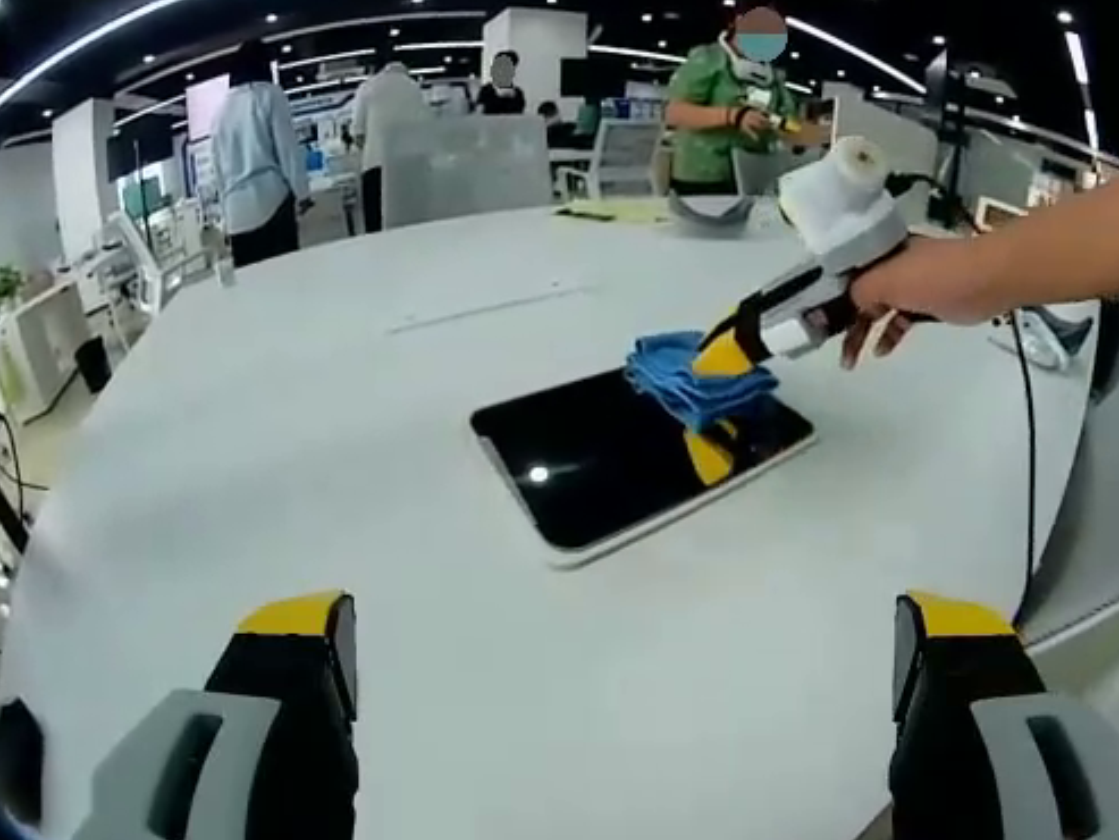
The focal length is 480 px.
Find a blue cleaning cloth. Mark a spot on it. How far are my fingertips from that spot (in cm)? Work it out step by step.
Where the fingertips would meet: at (602, 575), depth ≈ 12.4 cm
Blue cleaning cloth: at (661, 362), depth ≈ 37.8 cm
Forward = object depth - fingertip depth = 37.8 - 12.4 = 25.4 cm
Right of the fingertips ≈ 4.1 cm
Down from the fingertips ≈ -7.2 cm
Distance = √(forward² + right² + down²) = √(25.4² + 4.1² + (-7.2)²) = 26.7 cm
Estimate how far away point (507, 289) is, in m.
0.622
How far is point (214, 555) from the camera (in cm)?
22.5
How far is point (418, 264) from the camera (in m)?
0.735
